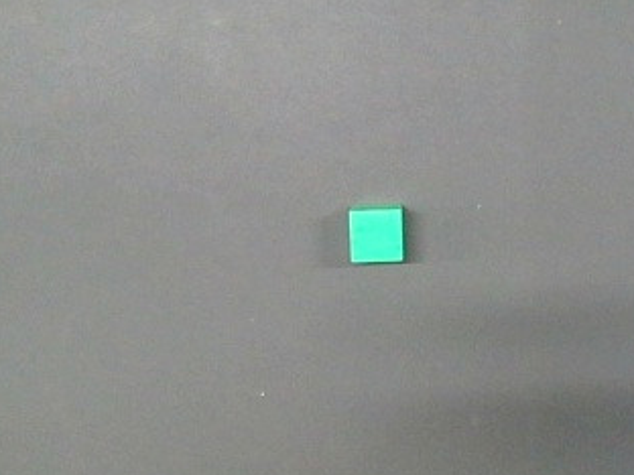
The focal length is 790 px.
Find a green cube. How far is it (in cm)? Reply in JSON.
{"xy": [374, 224], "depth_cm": 53.1}
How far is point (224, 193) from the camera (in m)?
0.561
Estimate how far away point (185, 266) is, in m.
0.573
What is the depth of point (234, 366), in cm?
58.9
